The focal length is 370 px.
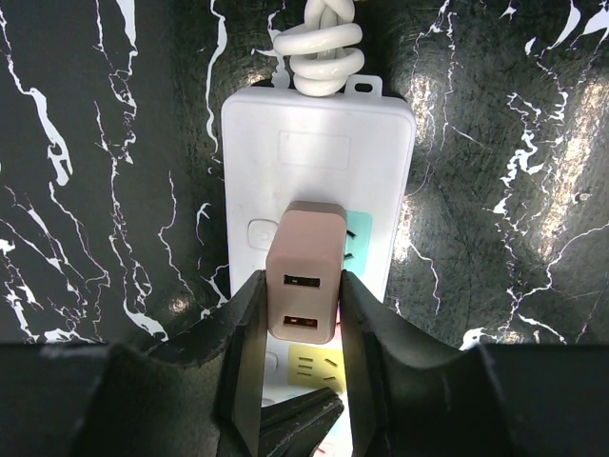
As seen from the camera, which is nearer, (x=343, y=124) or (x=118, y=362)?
(x=118, y=362)

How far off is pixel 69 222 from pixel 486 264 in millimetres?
242

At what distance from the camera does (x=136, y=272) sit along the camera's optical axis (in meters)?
0.23

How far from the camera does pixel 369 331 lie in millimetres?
86

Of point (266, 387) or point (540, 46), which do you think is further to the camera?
point (540, 46)

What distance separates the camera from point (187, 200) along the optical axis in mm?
205

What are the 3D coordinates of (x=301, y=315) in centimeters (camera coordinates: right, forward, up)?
(-0.3, 13.5, -3.0)

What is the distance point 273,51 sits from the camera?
163 millimetres

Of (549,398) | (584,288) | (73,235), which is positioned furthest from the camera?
(73,235)

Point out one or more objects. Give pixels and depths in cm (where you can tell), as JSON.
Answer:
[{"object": "bundled white cord", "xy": [319, 38]}, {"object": "plug", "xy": [306, 257], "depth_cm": 12.7}]

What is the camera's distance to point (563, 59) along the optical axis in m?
0.15

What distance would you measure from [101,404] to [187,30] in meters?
0.17

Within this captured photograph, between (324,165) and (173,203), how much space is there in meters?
0.10

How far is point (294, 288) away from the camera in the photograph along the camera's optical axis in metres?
0.13

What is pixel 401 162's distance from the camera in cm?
14.9

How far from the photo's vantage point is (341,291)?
0.382 feet

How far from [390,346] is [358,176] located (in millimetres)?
91

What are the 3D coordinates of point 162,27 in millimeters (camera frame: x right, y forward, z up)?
(-65, 165, 92)
